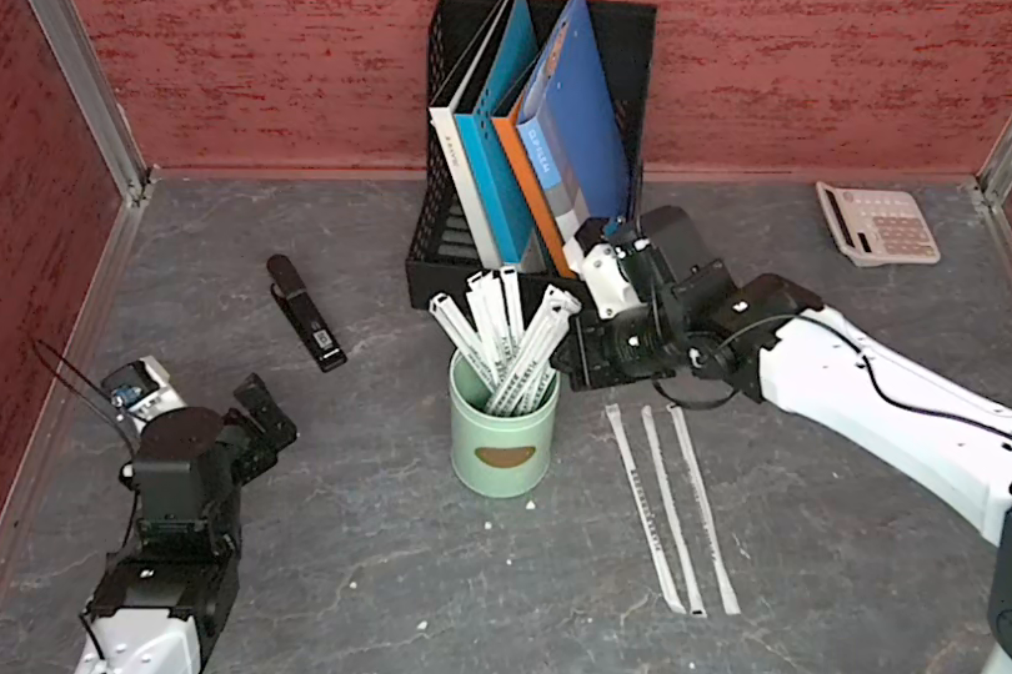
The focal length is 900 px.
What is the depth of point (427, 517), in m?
0.928
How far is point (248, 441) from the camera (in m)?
0.769
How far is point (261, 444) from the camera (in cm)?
77.4
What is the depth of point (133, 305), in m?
1.123
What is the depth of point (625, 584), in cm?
88.5
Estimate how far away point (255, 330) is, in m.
1.073
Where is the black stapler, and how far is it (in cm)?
(287, 290), 106.5 cm
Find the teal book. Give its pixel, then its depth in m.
(480, 136), 0.879 m
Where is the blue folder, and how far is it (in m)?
(580, 142), 1.018 m
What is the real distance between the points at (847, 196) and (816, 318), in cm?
64.5
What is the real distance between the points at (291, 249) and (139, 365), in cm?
42.4
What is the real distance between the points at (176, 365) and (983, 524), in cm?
85.3
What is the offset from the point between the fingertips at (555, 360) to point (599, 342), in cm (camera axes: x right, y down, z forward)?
3.4, -2.5, -9.4
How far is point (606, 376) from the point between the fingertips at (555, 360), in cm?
10.3
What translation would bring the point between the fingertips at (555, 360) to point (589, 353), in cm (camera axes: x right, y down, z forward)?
2.5, -1.6, -10.4
